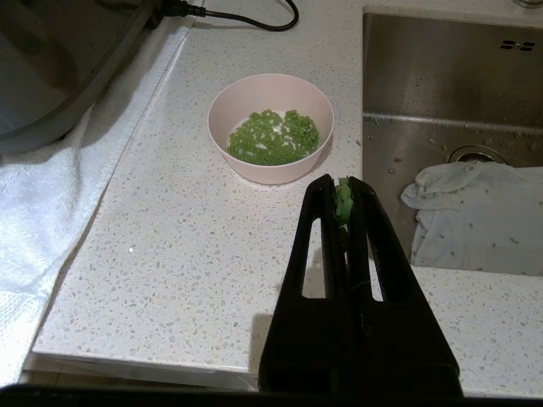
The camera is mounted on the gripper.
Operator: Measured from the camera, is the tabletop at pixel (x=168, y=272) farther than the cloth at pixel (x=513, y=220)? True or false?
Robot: False.
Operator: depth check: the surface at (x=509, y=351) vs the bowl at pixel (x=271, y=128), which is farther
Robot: The bowl at pixel (x=271, y=128).
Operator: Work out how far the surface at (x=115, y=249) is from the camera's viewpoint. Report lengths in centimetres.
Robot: 32.3 cm.
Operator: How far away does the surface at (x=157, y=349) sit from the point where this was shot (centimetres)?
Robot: 27.8 cm.
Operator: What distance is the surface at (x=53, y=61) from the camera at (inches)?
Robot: 11.7 in.
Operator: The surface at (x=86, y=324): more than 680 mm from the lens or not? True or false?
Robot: False.
